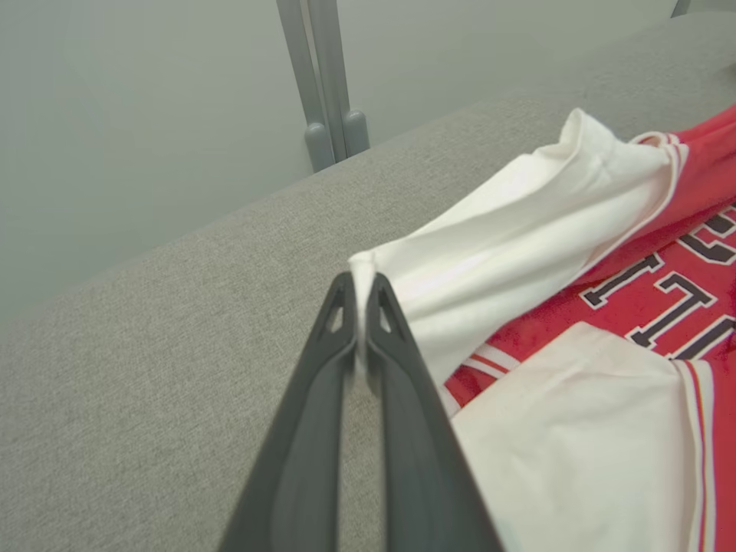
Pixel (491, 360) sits 20.2 cm from the camera.
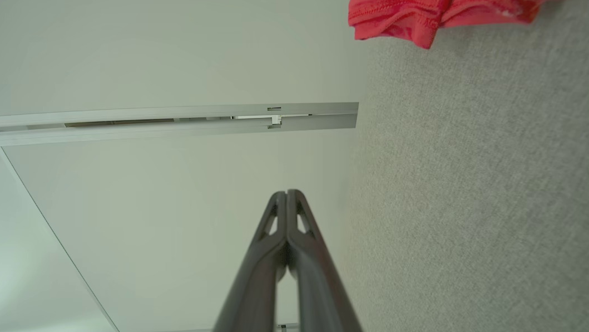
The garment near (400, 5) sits 18.0 cm from the camera.
